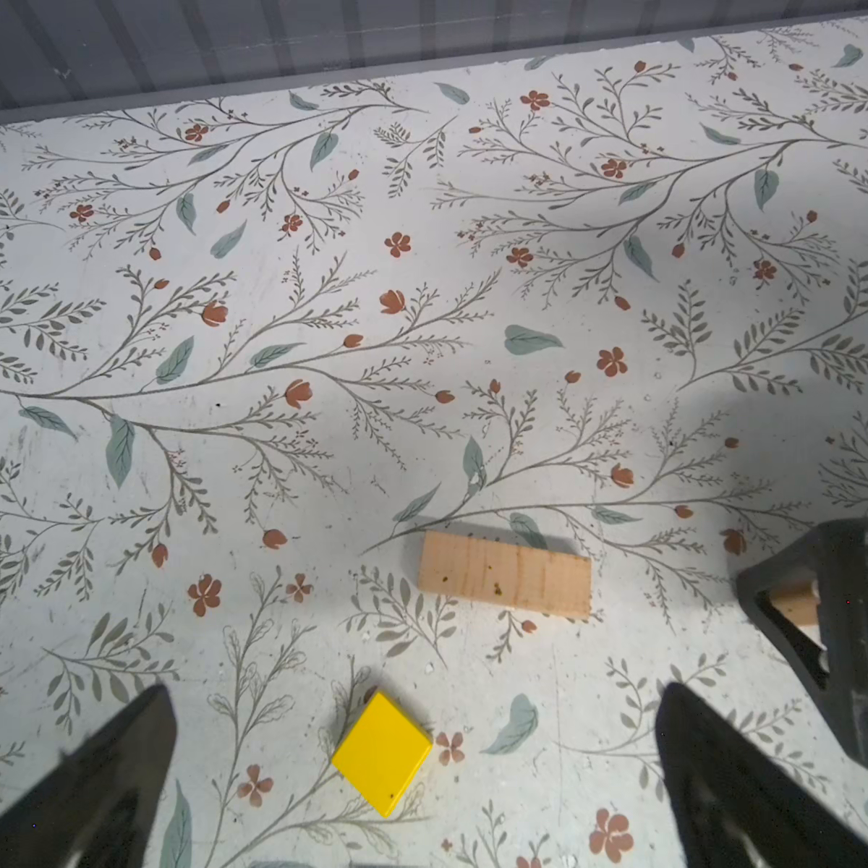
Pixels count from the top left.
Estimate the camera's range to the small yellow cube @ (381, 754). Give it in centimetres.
Around 19.5 cm.

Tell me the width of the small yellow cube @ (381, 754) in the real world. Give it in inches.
Around 1.2 in.

